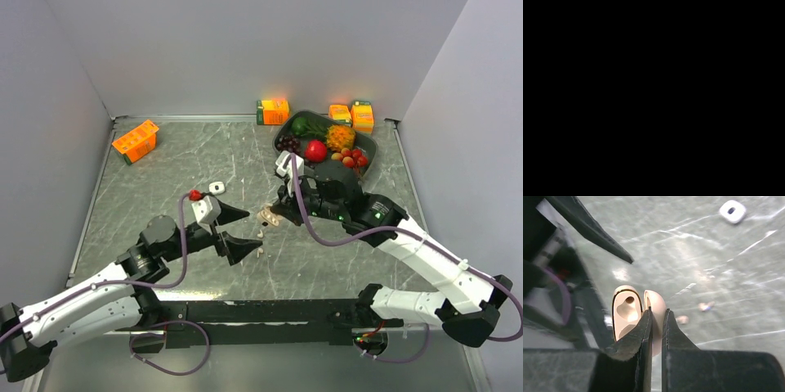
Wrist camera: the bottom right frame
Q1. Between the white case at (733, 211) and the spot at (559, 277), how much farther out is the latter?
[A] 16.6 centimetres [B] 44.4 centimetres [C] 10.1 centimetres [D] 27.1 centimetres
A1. C

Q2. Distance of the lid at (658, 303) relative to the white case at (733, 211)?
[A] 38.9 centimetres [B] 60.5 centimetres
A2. A

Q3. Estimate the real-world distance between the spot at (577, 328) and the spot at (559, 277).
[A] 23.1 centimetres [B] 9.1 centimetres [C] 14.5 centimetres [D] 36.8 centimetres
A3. C

